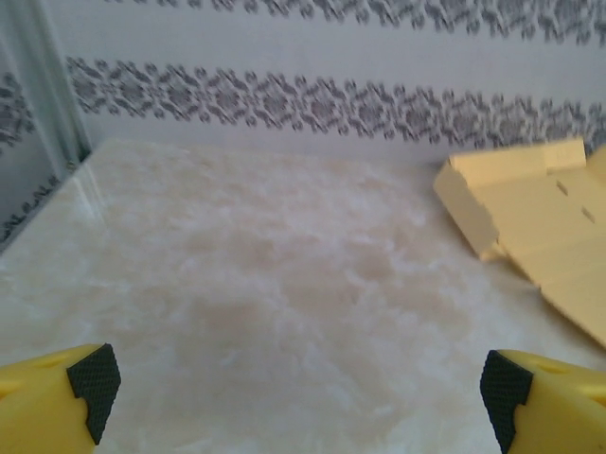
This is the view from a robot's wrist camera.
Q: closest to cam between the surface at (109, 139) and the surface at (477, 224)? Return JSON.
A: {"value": "surface at (477, 224)"}
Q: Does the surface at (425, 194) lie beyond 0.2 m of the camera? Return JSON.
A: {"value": true}
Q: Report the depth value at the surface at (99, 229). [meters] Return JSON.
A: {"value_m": 0.376}
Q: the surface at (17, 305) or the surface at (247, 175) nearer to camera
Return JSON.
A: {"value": "surface at (17, 305)"}
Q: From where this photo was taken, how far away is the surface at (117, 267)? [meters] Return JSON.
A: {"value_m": 0.341}
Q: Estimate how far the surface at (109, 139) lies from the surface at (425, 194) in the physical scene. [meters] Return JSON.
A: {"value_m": 0.425}
